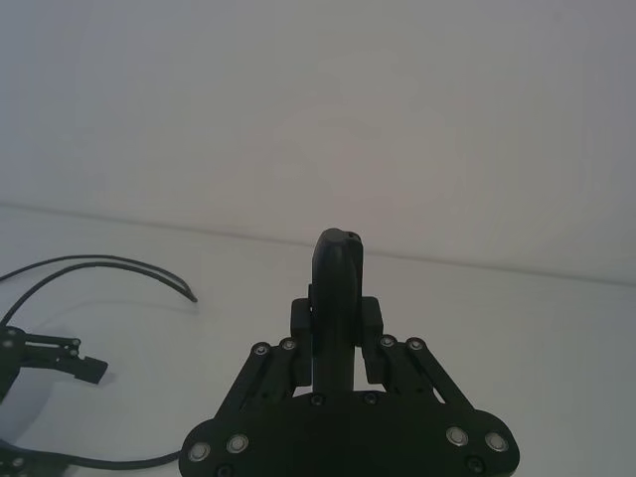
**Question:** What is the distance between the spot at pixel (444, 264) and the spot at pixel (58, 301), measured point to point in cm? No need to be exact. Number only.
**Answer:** 47

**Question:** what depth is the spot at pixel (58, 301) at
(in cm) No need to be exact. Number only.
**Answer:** 43

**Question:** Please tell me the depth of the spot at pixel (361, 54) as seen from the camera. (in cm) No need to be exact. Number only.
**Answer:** 45

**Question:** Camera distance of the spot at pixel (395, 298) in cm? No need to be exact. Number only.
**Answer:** 45

